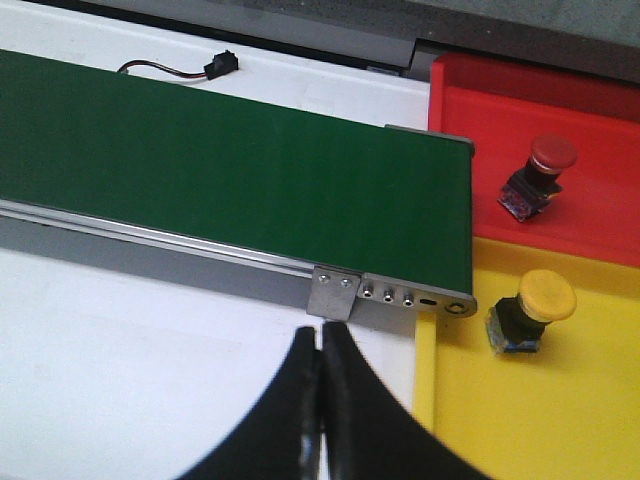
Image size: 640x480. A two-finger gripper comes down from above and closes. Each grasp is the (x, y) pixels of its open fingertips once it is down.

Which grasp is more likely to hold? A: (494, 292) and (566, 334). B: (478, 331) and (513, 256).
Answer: A

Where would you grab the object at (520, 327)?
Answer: [[511, 271], [548, 360]]

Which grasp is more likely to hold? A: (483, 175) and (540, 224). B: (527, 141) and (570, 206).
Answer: B

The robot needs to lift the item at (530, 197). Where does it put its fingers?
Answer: [[513, 143], [572, 203]]

